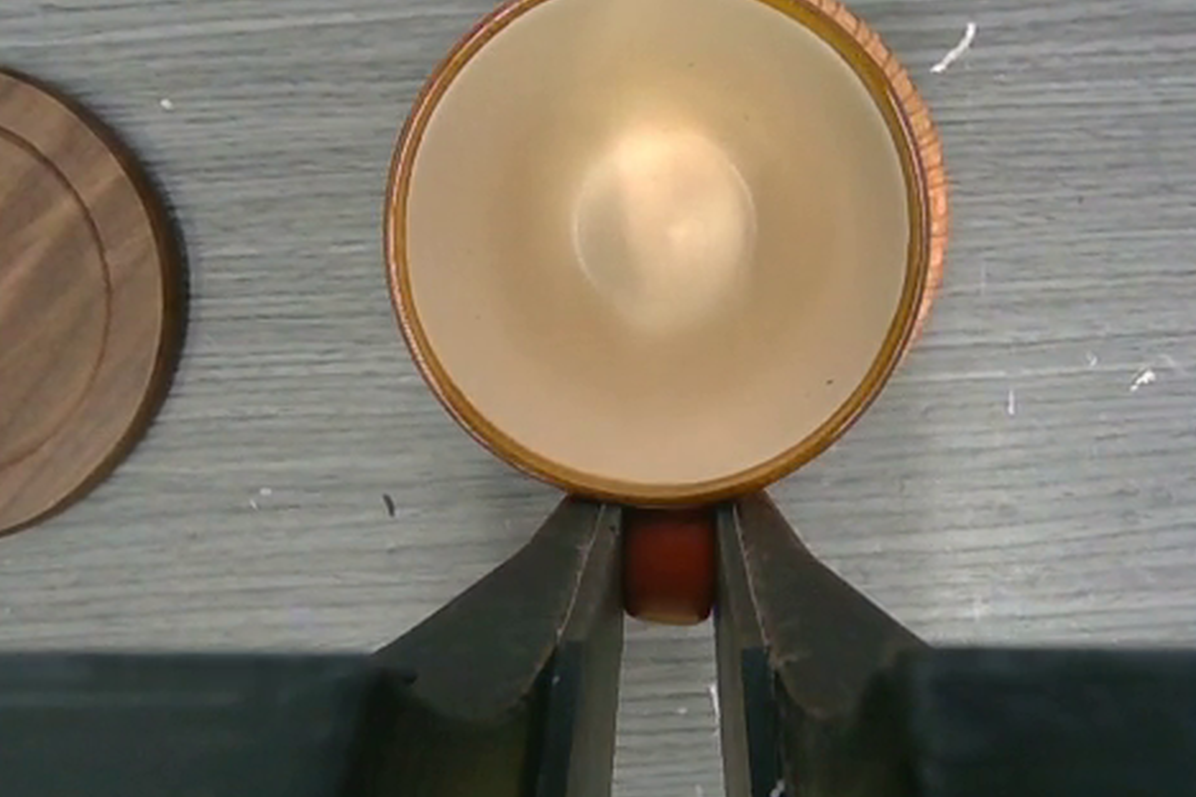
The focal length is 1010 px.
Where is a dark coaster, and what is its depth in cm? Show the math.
Location: (8, 297)
Edge pixels: (31, 80), (31, 522)
Size in the image = 522 - 80 = 442 px
True size: about 8.1 cm
Depth = focal length * true size / size in the image = 1010 * 8.1 / 442 = 18.5 cm
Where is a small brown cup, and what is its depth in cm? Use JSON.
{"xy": [660, 220], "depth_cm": 12.4}
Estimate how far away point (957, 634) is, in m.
0.190
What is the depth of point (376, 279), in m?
0.189
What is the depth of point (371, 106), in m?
0.189
